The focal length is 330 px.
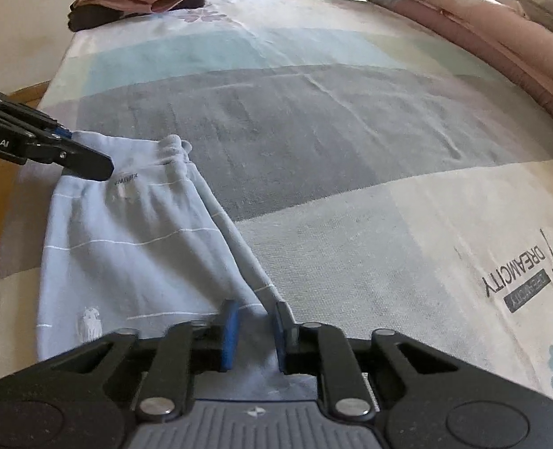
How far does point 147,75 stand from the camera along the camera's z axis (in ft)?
1.141

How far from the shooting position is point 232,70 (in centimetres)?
36.7

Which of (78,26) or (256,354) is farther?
(78,26)

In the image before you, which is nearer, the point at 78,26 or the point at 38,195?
the point at 38,195

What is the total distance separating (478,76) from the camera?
0.529 m

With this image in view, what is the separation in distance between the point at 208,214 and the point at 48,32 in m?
1.506

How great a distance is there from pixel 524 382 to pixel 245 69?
0.412 m

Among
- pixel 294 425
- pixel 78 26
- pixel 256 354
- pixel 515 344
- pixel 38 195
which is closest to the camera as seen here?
pixel 294 425

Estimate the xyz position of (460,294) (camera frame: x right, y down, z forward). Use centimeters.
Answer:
(12.0, 4.5, 18.9)

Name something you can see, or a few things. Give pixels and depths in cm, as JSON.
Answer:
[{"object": "wide bed", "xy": [357, 115], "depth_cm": 31.7}]

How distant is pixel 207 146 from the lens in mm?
257

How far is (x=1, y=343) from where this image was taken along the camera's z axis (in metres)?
0.134

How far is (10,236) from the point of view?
0.182 metres

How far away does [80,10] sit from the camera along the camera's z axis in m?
0.497

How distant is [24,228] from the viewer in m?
0.187

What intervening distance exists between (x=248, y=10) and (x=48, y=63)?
44.27 inches

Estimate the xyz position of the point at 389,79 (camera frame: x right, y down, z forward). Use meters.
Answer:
(0.157, -0.199, 0.408)

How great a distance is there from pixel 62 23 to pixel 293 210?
1.490m
